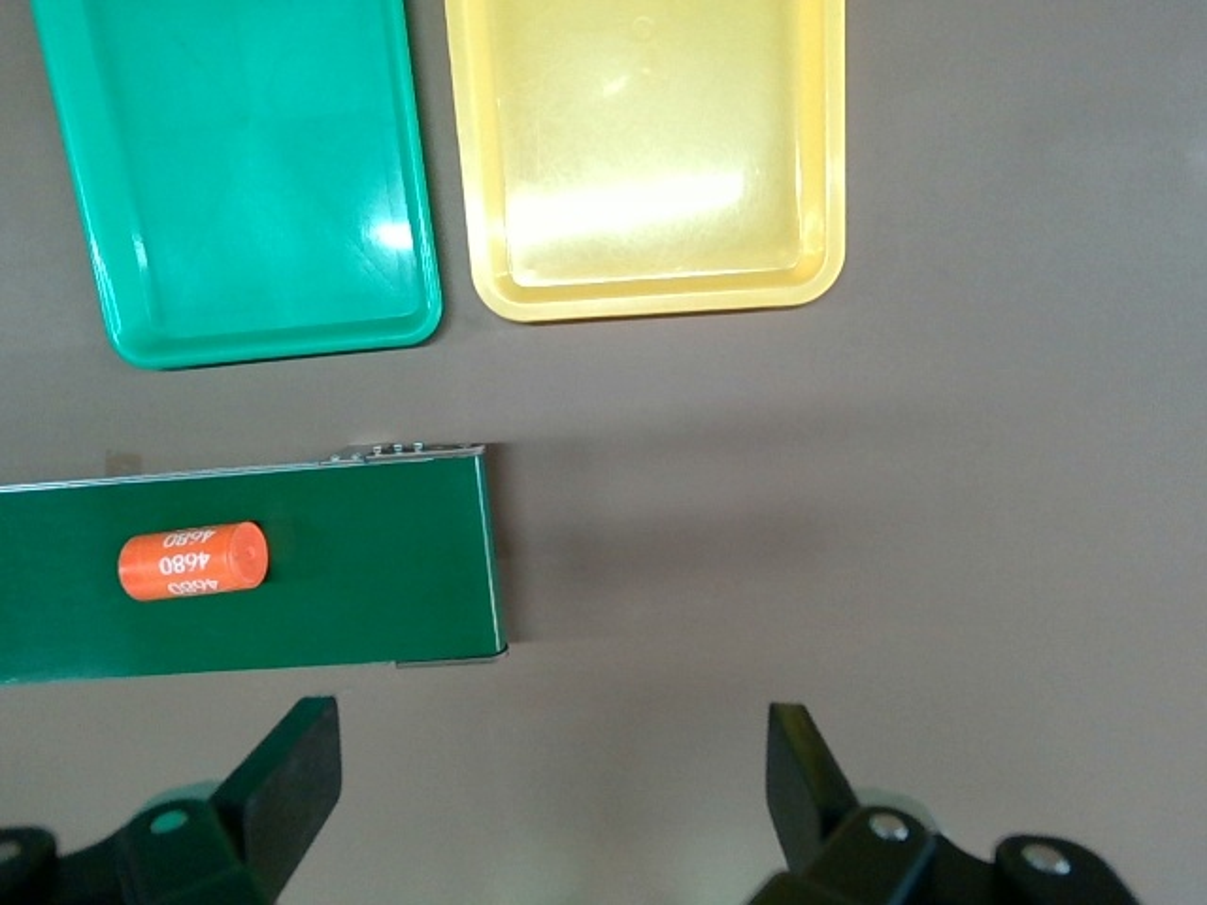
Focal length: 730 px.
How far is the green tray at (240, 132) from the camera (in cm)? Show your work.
True span ≈ 25.2 cm
Edge pixels: (75, 190), (422, 149)
Apparent span = sqrt((422 - 75)^2 + (190 - 149)^2) = 349 px
Distance = focal length * true span / apparent span = 730 * 25.2 / 349 = 52.7 cm
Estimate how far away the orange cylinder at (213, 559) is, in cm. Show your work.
True span ≈ 9.7 cm
Edge pixels: (120, 570), (266, 553)
Apparent span = sqrt((266 - 120)^2 + (570 - 553)^2) = 147 px
Distance = focal length * true span / apparent span = 730 * 9.7 / 147 = 48.2 cm
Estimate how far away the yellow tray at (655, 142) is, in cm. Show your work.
True span ≈ 26.6 cm
Edge pixels: (462, 160), (843, 160)
Apparent span = 843 - 462 = 381 px
Distance = focal length * true span / apparent span = 730 * 26.6 / 381 = 51.0 cm
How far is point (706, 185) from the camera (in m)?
0.53
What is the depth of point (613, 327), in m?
0.55
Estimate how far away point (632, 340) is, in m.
0.55
